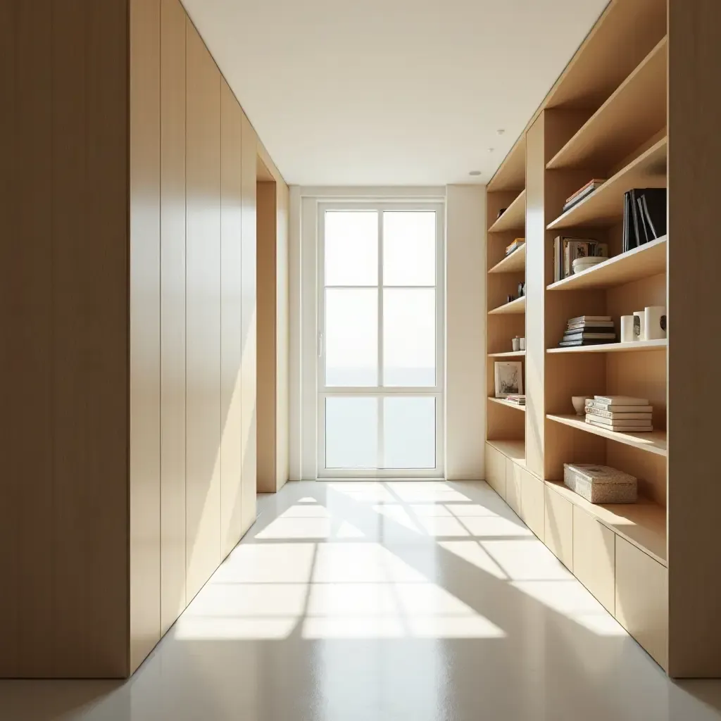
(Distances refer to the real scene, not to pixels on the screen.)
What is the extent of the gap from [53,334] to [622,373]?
3.07 metres

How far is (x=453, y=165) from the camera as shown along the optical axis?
534 cm

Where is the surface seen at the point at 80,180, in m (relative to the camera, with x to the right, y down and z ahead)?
(-0.98, -0.63, 2.20)

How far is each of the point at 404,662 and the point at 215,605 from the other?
3.25 ft

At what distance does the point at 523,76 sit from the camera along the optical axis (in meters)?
3.62

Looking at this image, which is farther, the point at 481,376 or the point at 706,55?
the point at 481,376

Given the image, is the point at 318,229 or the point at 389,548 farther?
the point at 318,229

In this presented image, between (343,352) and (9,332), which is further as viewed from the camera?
(343,352)

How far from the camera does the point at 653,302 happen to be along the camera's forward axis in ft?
11.0

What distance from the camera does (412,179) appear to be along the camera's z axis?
5781 mm

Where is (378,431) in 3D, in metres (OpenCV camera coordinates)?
(0.18, 0.69, 6.09)

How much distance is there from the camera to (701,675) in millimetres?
2189

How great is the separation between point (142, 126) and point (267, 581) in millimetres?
2195

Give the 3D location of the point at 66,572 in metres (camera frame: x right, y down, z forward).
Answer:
(-1.03, 0.74, 2.20)

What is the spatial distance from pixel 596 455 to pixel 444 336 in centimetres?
242

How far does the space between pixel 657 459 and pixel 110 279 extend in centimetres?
284

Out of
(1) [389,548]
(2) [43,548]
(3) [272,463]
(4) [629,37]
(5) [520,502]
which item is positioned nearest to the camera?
(2) [43,548]

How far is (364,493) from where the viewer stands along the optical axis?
5.35 meters

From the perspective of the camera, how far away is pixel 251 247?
428 cm

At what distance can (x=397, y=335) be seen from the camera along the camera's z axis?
6180 millimetres

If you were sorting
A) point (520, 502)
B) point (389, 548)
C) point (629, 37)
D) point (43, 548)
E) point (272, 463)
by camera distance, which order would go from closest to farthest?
point (43, 548)
point (629, 37)
point (389, 548)
point (520, 502)
point (272, 463)

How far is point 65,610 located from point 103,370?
85 cm

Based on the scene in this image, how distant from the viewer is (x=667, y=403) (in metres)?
2.23
